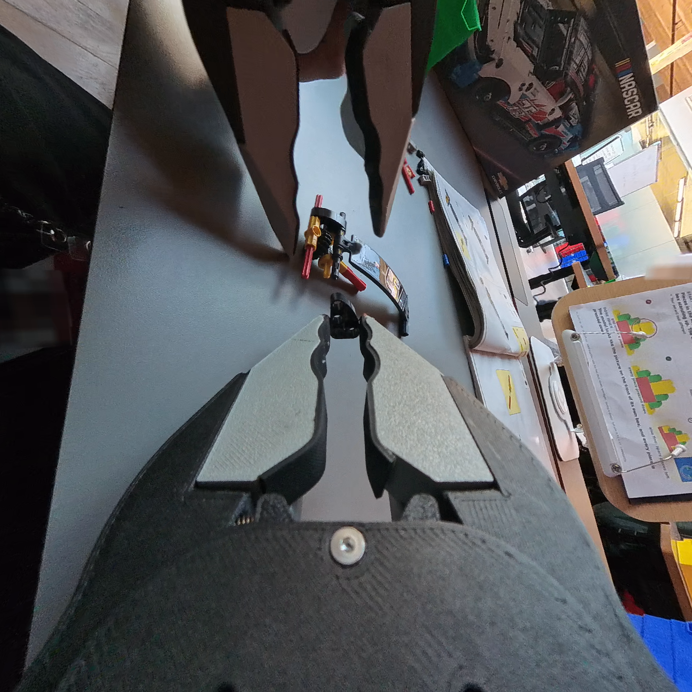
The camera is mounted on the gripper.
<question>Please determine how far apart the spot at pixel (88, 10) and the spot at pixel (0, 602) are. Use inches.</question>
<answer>57.4 in</answer>
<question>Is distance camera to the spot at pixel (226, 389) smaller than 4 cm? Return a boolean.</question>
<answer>False</answer>
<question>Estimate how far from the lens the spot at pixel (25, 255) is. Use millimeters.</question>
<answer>120 mm</answer>
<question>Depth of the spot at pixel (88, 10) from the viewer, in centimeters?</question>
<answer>84.8 cm</answer>
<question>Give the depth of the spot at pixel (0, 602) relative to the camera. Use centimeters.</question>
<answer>8.1 cm</answer>
